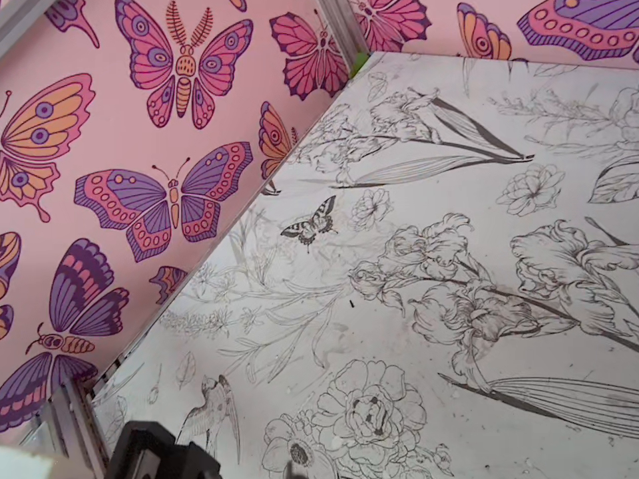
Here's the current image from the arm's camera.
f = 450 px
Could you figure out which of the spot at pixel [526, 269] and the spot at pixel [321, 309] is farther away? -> the spot at pixel [321, 309]
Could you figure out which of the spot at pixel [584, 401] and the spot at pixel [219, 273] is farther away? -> the spot at pixel [219, 273]
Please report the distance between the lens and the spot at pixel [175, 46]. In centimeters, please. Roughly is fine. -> 63 cm
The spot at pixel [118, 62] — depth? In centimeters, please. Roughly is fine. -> 59 cm
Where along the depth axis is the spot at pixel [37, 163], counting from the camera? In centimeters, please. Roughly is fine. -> 56 cm
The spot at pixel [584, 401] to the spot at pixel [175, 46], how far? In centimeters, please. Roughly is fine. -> 61 cm
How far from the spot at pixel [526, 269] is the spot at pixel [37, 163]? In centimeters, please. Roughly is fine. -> 59 cm
